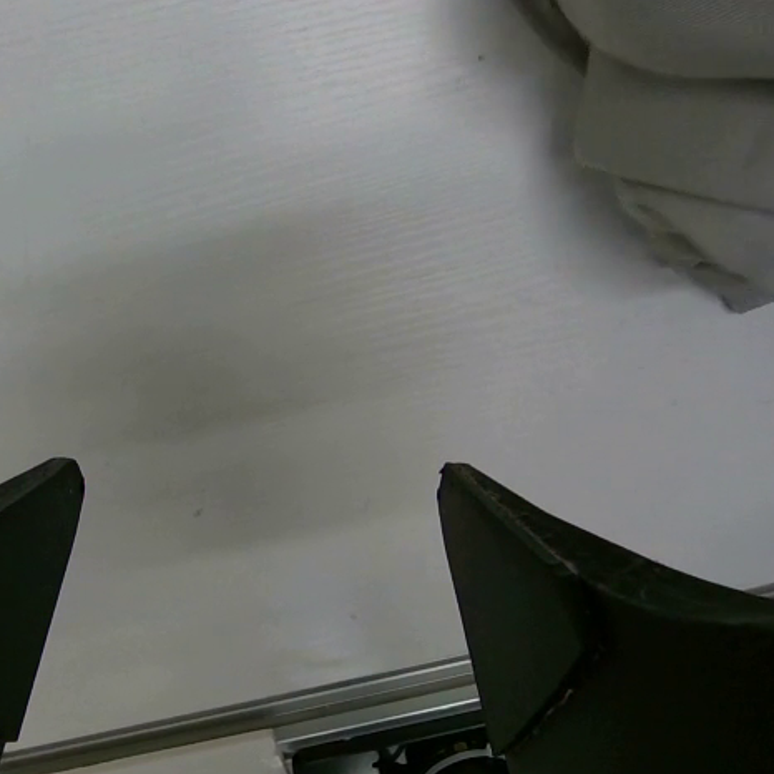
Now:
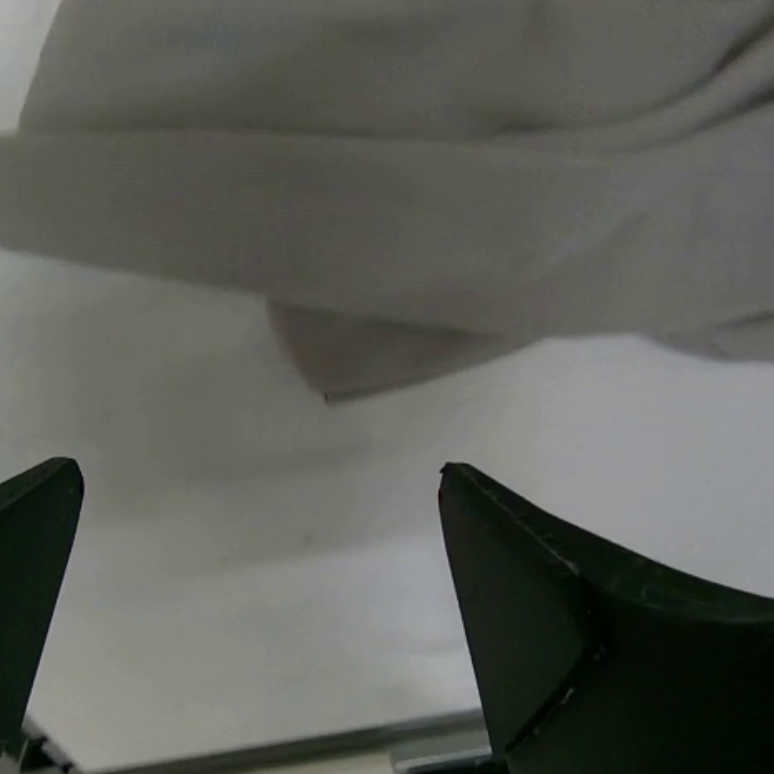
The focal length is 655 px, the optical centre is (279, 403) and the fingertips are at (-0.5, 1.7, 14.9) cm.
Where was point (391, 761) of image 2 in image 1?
[273, 738]
